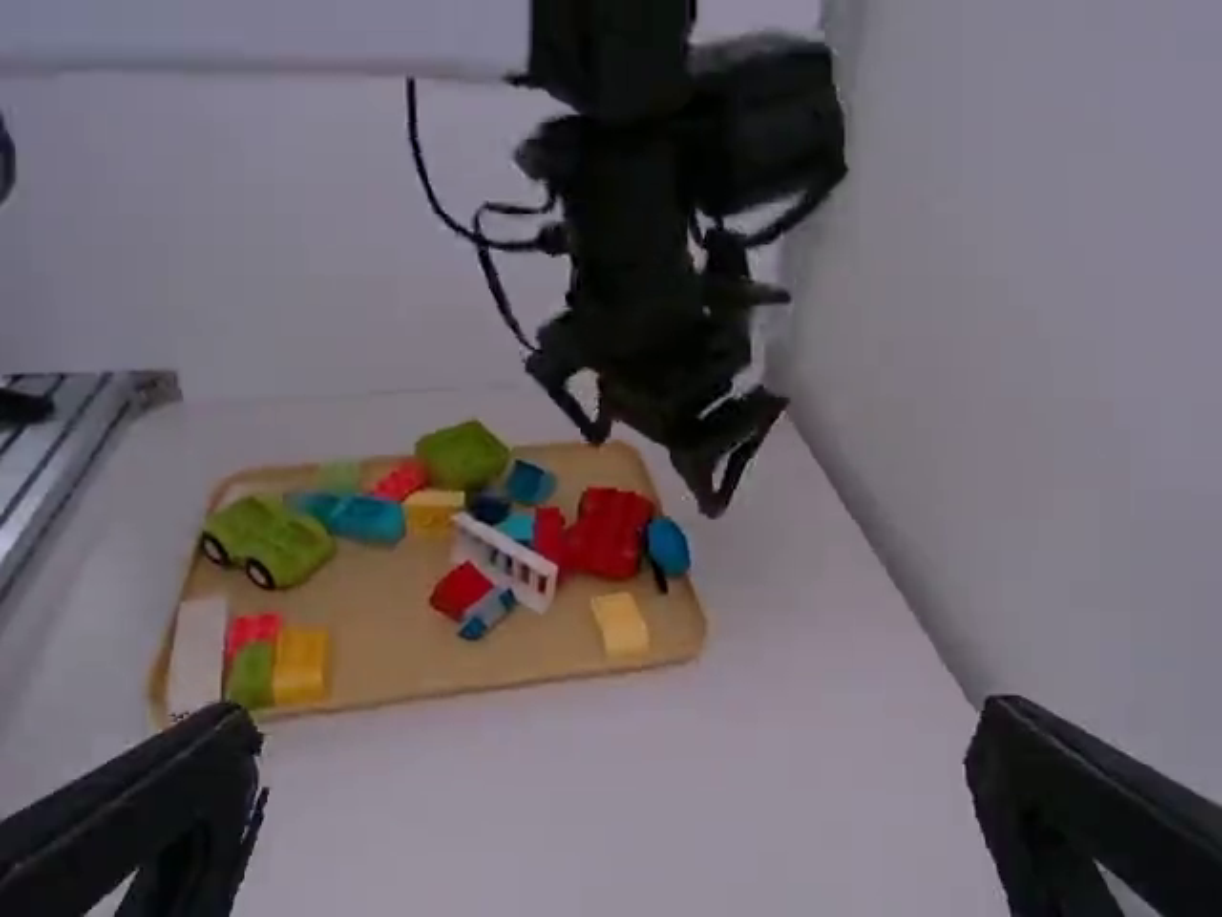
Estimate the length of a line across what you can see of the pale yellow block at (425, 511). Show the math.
True size ≈ 4.1 cm
Edges: (405, 511), (455, 511)
Size in pixels = 455 − 405 = 50 px
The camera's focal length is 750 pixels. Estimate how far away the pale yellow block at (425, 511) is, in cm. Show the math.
Distance = focal length × true size ÷ size in pixels = 750 × 4.1 ÷ 50 = 61.5 cm
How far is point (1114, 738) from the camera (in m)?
0.430
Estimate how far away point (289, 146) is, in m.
0.651
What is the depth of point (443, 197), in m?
0.700
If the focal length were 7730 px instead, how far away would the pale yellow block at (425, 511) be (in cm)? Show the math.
Distance = focal length × true size ÷ size in pixels = 7730 × 4.1 ÷ 50 = 633.9 cm
